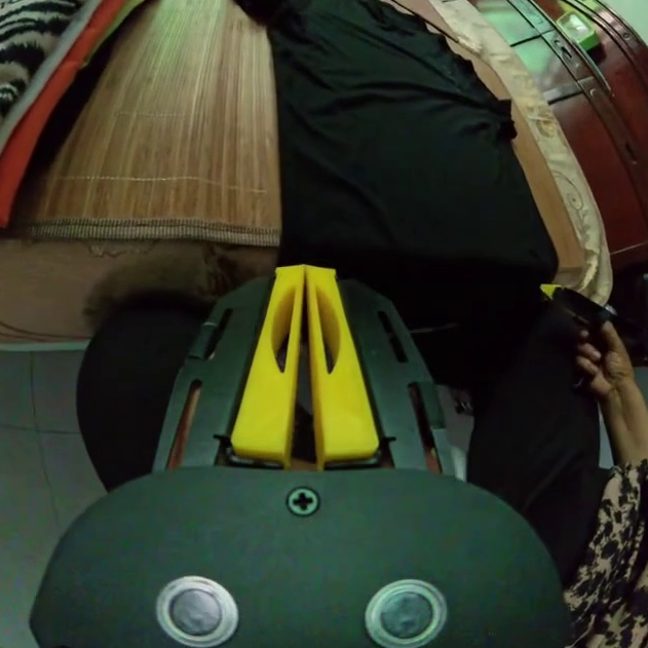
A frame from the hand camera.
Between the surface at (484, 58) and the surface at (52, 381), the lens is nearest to the surface at (52, 381).
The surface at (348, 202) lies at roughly 254 mm from the camera.
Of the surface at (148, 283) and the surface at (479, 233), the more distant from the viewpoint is the surface at (479, 233).
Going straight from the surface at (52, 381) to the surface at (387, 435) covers 835 mm.
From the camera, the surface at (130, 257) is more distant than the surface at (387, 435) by 104 mm.
